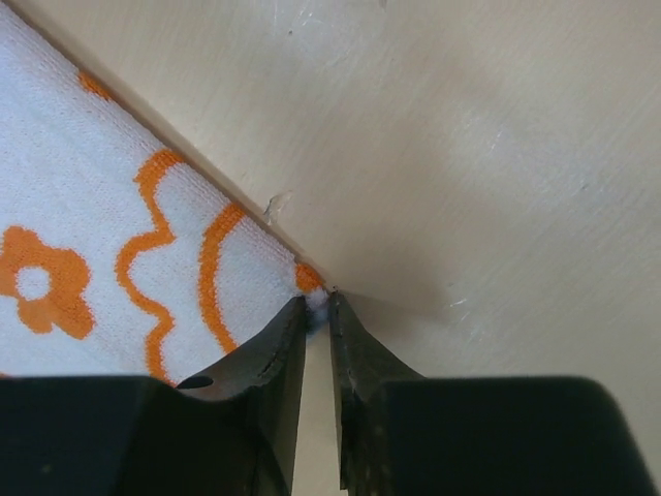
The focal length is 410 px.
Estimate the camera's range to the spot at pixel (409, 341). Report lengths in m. Somewhere near 0.148m.
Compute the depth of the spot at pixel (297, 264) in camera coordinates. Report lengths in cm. 14.5cm.
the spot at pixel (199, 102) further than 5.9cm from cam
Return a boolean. True
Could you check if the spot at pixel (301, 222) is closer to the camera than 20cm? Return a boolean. True
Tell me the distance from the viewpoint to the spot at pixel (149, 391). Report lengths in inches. The camera is 1.3in from the spot at pixel (149, 391).
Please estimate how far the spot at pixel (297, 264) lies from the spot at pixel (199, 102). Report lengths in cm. I get 6.3cm.
